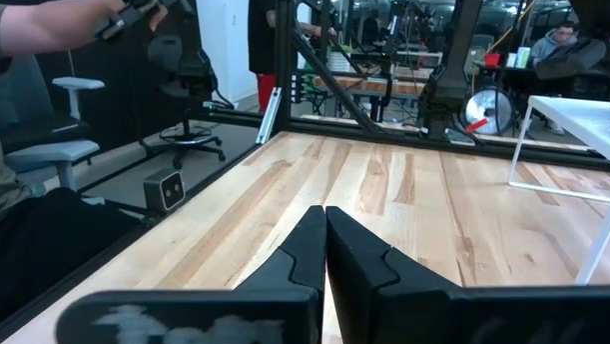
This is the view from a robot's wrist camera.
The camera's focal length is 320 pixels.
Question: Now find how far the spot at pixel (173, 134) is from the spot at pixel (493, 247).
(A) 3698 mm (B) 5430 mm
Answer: (A)

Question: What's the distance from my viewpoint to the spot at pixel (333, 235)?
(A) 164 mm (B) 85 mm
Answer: (B)

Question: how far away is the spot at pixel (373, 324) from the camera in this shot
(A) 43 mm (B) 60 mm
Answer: (B)

